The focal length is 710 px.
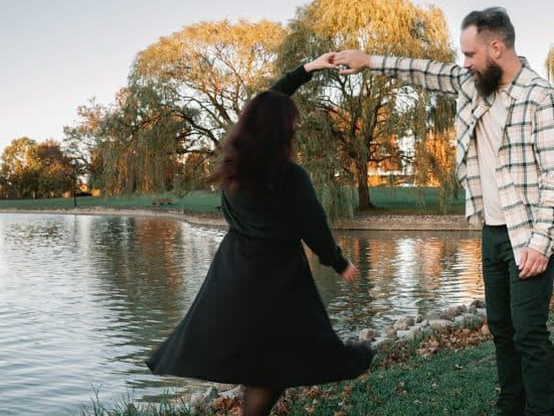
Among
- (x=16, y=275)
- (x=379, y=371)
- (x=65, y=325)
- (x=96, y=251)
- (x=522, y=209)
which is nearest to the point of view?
(x=522, y=209)

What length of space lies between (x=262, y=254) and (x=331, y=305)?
8.32 meters

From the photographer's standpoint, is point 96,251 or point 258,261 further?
point 96,251

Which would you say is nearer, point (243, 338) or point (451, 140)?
point (243, 338)

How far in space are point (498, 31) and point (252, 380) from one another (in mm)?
2033

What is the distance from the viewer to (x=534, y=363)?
3261 mm

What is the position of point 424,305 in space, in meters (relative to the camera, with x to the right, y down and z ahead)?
(2.37, 1.56, 11.16)

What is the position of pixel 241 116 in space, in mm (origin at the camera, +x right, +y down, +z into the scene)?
(-158, -421, 3296)

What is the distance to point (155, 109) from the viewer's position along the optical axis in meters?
32.2

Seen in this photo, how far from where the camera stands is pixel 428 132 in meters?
25.6

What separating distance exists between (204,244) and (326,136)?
5753mm

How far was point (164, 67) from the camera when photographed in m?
33.0

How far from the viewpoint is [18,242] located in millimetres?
27621

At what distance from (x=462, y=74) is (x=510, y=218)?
831mm

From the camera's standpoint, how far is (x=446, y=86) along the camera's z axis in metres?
3.66

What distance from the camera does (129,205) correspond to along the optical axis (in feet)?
191

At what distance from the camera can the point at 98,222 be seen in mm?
44799

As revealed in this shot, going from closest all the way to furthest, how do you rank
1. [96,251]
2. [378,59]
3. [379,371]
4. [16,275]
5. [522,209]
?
[522,209] → [378,59] → [379,371] → [16,275] → [96,251]

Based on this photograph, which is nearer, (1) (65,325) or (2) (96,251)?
(1) (65,325)

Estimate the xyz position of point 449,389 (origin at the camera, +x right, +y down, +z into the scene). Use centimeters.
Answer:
(120, 126, 483)

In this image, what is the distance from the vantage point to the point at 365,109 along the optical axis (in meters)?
26.1

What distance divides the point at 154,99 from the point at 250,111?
29644 millimetres

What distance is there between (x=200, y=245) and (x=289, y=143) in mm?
21072
